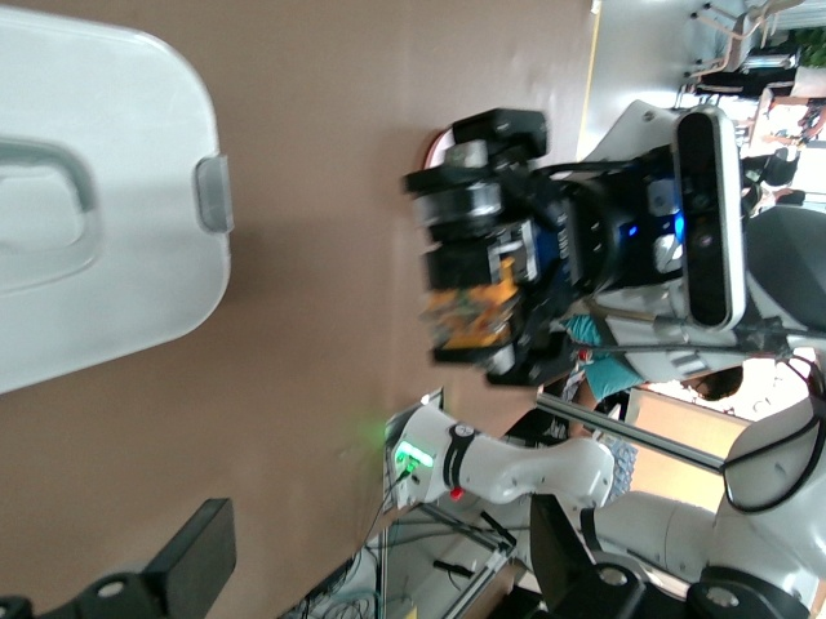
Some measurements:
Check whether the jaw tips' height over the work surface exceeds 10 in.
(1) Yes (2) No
1

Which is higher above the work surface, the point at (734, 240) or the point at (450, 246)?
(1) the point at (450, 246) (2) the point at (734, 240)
2

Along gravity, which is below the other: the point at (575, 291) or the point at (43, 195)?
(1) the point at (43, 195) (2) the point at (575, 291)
1

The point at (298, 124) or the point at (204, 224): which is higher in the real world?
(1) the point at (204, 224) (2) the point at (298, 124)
1

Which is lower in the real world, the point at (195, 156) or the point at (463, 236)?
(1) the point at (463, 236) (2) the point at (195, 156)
2

